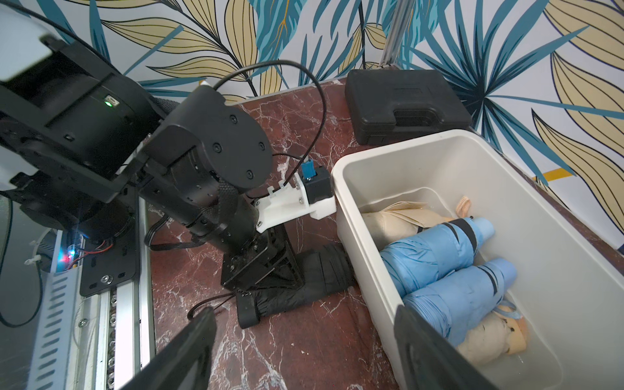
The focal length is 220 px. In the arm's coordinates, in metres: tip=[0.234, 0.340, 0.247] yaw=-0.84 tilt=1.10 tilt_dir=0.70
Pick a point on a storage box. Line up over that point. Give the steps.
Storage box: pixel (566, 293)
Going straight down, the gripper lands at: (295, 349)
Error right in the picture: about 0.283 m
Error up in the picture: about 0.045 m
Picture right, in the arm's axes = (cos(yaw), sin(yaw)) = (cos(-0.84), sin(-0.84)) = (0.667, -0.745)
Picture up, in the arm's axes = (-sin(yaw), cos(yaw)) = (0.745, 0.667)
Move = error right * picture right + error up * picture up = 0.283 * (0.667, -0.745) + 0.045 * (0.745, 0.667) = (0.222, -0.181) m
Target = tip + move = (0.234, 0.340) + (0.222, -0.181) = (0.456, 0.159) m
Length of the move = sqrt(0.222^2 + (-0.181)^2) = 0.286 m
Lined up before moving (within 0.02 m)? 0.286 >= 0.02, so no
